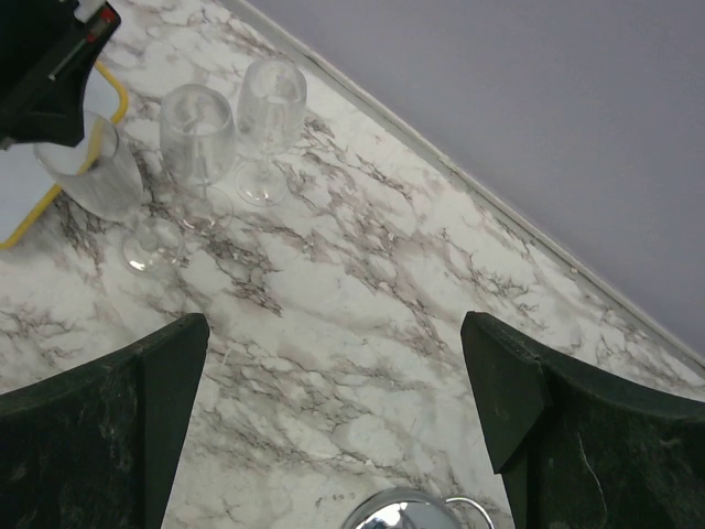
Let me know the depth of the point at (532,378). 9.4 cm.
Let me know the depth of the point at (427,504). 45.1 cm.
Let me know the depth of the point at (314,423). 47.0 cm.
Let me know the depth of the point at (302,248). 54.6 cm.
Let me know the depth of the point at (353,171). 61.2 cm.
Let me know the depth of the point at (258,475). 43.6 cm.
